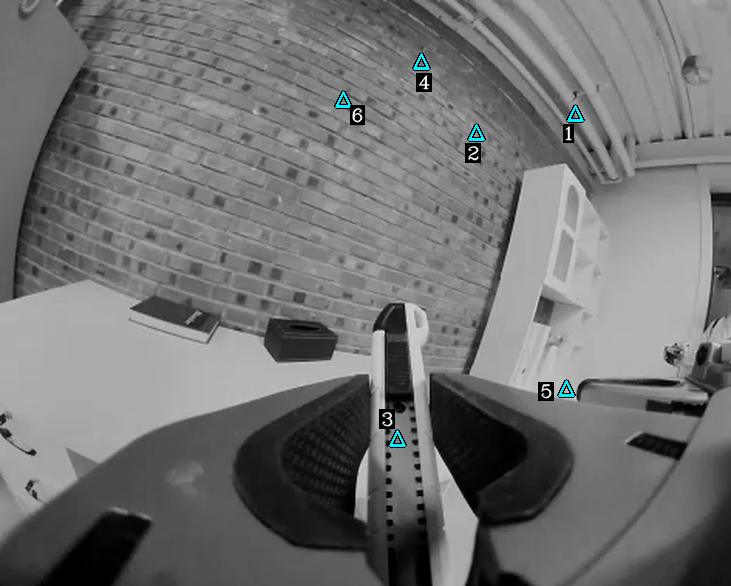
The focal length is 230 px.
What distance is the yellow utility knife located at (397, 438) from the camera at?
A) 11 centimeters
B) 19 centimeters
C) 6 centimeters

A

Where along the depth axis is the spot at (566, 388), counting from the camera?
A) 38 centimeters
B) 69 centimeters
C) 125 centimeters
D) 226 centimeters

C

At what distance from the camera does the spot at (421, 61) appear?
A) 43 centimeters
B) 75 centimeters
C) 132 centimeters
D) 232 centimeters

B

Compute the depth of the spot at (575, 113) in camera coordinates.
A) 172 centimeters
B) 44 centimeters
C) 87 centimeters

C

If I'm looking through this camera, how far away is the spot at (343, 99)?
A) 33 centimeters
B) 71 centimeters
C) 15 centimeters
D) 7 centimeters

B

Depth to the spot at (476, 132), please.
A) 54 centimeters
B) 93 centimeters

B

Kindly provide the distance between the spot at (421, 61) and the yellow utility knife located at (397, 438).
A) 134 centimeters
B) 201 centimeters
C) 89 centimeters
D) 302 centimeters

A

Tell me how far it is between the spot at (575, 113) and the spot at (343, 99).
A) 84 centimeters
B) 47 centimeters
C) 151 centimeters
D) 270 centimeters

C

